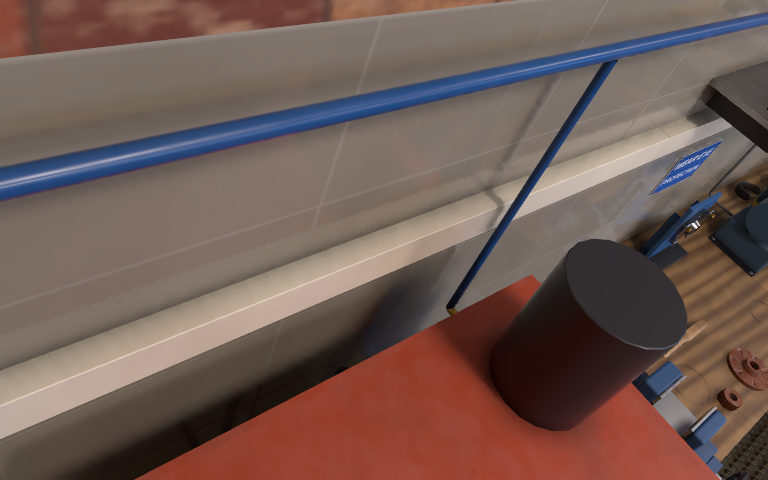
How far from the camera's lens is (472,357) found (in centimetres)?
98.8

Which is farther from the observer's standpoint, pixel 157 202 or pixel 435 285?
pixel 435 285

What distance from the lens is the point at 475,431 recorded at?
90.4 centimetres

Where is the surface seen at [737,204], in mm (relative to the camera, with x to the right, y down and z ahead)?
(1421, -143, 2534)

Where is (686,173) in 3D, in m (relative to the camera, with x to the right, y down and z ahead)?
(0.939, -0.206, 1.956)

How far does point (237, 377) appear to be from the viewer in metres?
1.031

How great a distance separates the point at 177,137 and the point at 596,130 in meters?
0.919

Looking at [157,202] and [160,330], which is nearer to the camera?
[157,202]

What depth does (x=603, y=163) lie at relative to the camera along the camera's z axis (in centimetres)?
124.3

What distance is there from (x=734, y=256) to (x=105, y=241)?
7.471 feet

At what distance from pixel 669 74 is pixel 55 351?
1.127 m

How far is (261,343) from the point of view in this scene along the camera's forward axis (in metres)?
0.988

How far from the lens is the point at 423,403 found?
908 millimetres

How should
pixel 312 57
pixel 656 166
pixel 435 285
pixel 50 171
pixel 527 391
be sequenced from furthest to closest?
pixel 656 166
pixel 435 285
pixel 527 391
pixel 312 57
pixel 50 171

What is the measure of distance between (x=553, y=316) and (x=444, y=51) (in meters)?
0.371

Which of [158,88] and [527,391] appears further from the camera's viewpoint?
[527,391]

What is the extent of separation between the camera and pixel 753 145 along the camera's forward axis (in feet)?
7.404

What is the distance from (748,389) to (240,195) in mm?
1783

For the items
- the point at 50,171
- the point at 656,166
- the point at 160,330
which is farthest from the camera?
the point at 656,166

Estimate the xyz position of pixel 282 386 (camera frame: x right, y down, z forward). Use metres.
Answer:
(-0.192, 0.277, 1.193)

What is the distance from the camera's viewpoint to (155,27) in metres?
0.460

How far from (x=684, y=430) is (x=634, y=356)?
3.215 ft

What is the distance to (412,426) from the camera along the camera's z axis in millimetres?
879
